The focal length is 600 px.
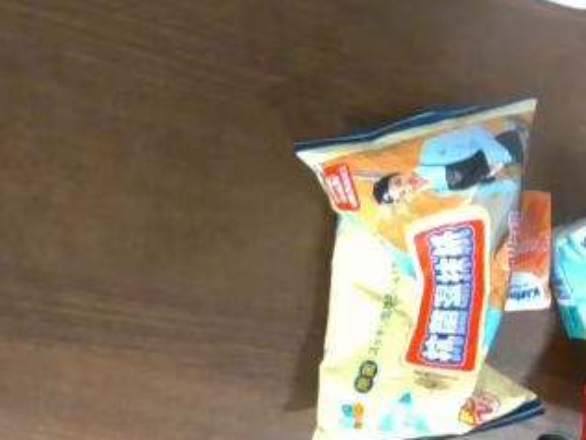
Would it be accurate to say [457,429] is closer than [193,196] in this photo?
Yes

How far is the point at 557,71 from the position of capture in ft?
1.39

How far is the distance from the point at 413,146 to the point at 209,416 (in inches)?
8.23

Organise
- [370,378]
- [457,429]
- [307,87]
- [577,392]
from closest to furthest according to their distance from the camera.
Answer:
[457,429] → [370,378] → [307,87] → [577,392]

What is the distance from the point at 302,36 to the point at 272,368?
8.47 inches

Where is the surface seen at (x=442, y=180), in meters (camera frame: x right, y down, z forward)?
(0.081, -0.021, 0.340)

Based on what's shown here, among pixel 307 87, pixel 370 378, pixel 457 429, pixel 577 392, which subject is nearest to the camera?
pixel 457 429

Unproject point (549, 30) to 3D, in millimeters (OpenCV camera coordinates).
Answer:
(170, -125, 424)

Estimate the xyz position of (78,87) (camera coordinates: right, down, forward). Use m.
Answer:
(-0.133, -0.082, 0.367)

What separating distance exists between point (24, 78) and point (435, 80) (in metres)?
0.26

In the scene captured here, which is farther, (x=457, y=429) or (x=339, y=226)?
(x=339, y=226)

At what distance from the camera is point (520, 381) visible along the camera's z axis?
418 millimetres

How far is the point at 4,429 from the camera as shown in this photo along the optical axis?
1.165 ft

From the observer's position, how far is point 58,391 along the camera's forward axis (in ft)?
1.19

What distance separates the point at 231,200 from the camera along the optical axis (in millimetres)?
384

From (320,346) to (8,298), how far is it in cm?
20.2

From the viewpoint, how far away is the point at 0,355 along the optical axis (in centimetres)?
35.6

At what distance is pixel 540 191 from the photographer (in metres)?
0.42

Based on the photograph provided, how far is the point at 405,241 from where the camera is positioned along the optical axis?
0.36m

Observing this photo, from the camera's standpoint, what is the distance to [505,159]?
0.34 m

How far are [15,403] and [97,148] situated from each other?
0.17m

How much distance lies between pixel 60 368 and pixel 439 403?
0.23 metres
